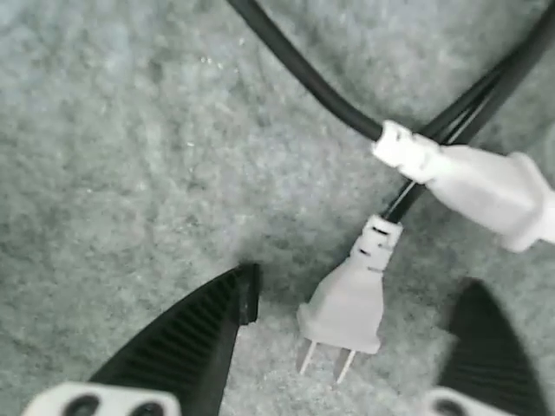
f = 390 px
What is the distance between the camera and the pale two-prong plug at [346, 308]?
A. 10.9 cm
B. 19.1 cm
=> A
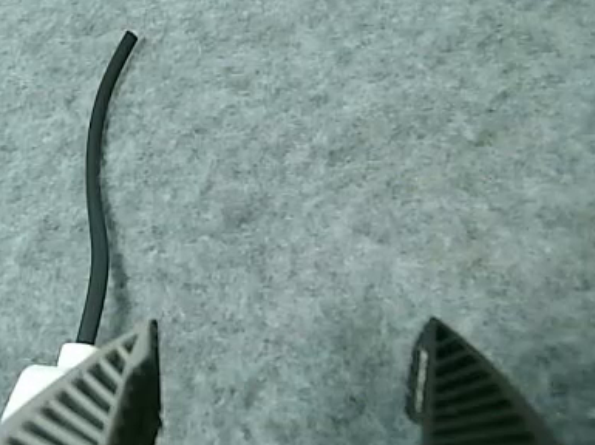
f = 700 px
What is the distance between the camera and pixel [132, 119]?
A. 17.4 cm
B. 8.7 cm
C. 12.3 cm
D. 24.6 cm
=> D
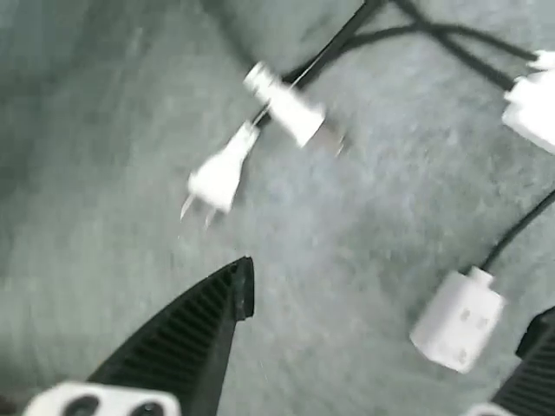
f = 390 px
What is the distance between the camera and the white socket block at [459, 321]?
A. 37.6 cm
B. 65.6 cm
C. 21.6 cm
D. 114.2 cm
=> C
